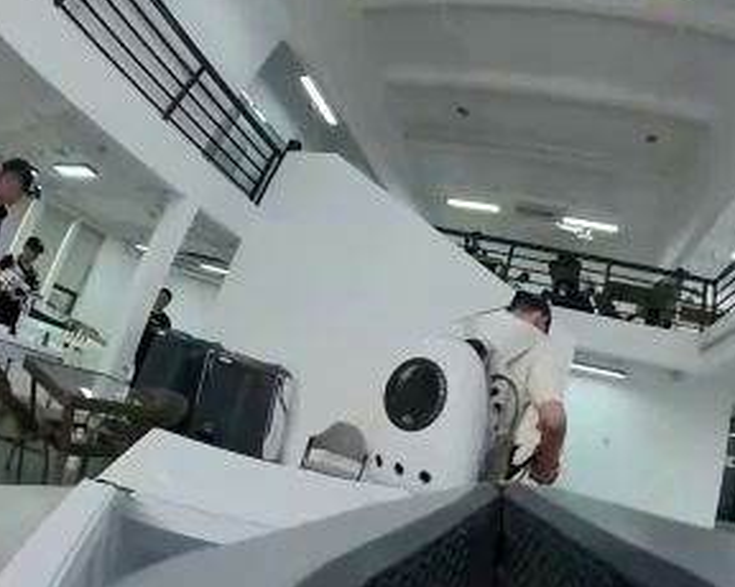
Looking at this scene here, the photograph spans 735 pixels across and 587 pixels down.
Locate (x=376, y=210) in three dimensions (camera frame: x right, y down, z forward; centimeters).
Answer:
(7.4, -87.6, 413.8)

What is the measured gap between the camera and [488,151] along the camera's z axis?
6187mm

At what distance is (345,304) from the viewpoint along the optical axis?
3.848 metres

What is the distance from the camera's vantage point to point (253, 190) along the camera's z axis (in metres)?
4.899

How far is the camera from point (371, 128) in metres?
6.239

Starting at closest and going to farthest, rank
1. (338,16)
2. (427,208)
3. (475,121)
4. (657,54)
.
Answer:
1. (657,54)
2. (338,16)
3. (475,121)
4. (427,208)

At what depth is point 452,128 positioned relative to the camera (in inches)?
241.62

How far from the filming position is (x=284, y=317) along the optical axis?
13.243ft

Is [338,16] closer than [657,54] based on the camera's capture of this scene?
No

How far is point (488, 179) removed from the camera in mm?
6801

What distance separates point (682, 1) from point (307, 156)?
484.8 centimetres

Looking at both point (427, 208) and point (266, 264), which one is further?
point (427, 208)

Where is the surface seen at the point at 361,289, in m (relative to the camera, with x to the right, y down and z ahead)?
(-0.065, -0.037, 3.851)

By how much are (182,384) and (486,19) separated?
17.613ft

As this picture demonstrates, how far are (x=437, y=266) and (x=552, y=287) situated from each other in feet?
6.282

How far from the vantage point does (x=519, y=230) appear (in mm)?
7390

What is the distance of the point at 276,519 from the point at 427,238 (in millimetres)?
3570

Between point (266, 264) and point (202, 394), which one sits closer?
point (202, 394)

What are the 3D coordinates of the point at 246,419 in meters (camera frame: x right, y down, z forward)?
(-1.062, 1.049, 3.341)

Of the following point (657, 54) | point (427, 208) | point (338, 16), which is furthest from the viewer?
point (427, 208)

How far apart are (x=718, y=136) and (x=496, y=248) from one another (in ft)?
11.941

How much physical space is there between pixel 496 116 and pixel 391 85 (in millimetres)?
1769

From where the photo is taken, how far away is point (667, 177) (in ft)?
15.397
